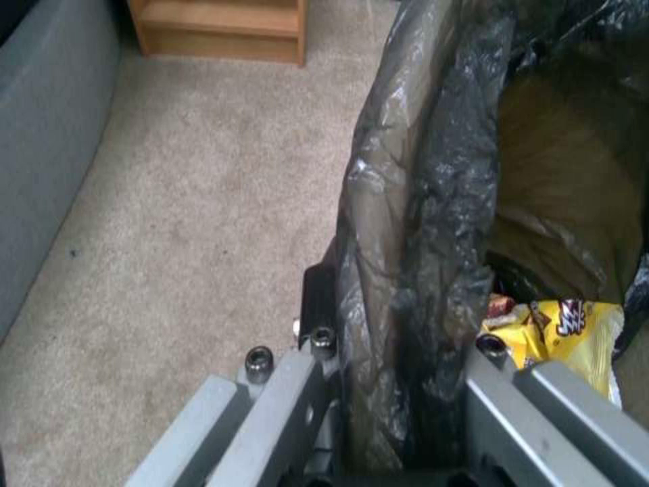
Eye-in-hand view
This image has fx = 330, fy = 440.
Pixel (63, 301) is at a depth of 0.525 meters.
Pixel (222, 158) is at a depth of 0.674 meters.
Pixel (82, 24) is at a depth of 0.582 meters.
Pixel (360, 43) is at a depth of 0.890 meters.
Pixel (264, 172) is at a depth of 0.662 meters.
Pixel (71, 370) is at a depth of 0.479 meters.
